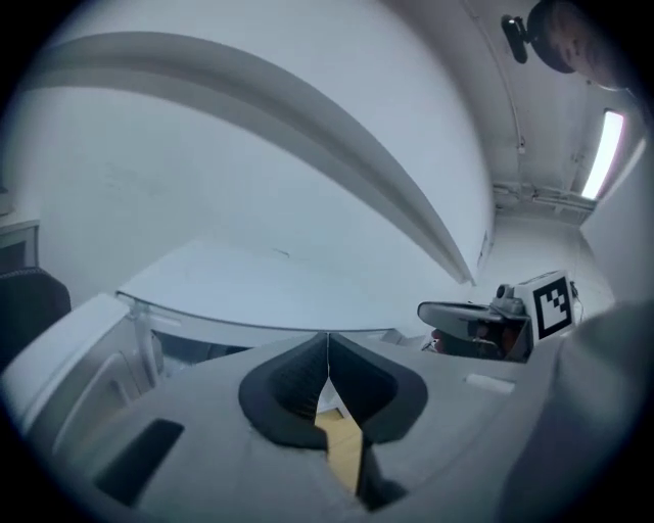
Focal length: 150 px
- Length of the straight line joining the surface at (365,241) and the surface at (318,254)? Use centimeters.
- 26.1 centimeters
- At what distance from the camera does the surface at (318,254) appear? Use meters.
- 0.651 meters
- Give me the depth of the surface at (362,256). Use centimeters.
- 77.5 centimeters
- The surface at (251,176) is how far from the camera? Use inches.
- 17.6 inches
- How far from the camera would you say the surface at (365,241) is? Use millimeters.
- 756 millimeters
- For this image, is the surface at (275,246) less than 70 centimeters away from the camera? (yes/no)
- Yes
